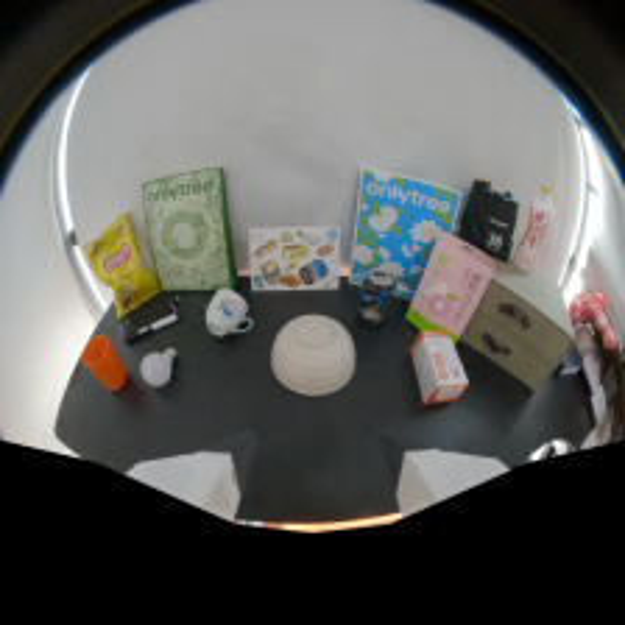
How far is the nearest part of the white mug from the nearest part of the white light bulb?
~76mm
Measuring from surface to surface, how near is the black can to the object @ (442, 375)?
~78mm
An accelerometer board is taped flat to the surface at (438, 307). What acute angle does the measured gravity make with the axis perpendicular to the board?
~79°
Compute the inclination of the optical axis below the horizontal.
~42°
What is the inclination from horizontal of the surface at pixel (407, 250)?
~89°
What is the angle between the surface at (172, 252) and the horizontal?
~84°
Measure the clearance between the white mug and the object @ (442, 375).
~292mm
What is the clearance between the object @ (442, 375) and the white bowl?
~112mm
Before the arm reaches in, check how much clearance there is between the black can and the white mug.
~201mm
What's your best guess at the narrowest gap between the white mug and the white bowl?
~72mm
